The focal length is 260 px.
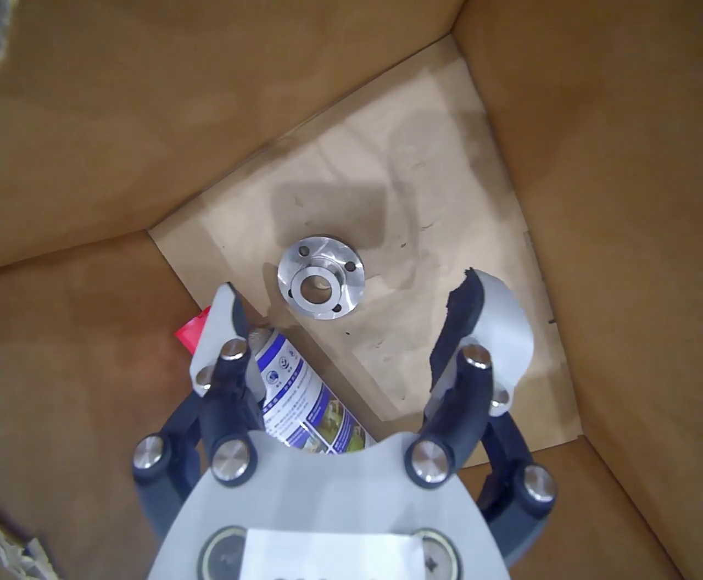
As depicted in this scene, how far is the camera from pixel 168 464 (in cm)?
6.6

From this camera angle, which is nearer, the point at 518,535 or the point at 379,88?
the point at 518,535

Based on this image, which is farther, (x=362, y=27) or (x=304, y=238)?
(x=304, y=238)

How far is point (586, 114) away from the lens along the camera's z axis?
7.0cm

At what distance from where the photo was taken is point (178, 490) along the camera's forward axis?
62 mm

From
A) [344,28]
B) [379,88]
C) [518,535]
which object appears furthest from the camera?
[379,88]

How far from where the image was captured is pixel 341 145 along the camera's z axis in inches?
5.58

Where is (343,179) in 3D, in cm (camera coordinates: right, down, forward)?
(0.1, -5.8, 14.8)

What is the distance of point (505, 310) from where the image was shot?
3.22 inches

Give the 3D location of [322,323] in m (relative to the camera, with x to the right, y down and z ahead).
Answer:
(-0.013, 0.029, 0.182)

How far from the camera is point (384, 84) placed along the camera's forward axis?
0.13 metres

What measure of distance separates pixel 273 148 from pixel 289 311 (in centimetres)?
10.3

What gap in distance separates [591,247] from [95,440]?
22.5 cm

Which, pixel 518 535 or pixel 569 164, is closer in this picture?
pixel 518 535

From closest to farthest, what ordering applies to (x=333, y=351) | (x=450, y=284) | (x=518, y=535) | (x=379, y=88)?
1. (x=518, y=535)
2. (x=379, y=88)
3. (x=450, y=284)
4. (x=333, y=351)

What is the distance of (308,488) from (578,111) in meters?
0.13

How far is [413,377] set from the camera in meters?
0.19

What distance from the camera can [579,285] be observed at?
11.7 centimetres

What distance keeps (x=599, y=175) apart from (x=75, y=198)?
0.18 metres

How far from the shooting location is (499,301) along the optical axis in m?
0.08

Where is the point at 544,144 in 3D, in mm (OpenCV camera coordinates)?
(80, -54, 96)

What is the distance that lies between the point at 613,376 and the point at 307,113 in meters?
0.20

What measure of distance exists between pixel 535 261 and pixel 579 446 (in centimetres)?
15.9
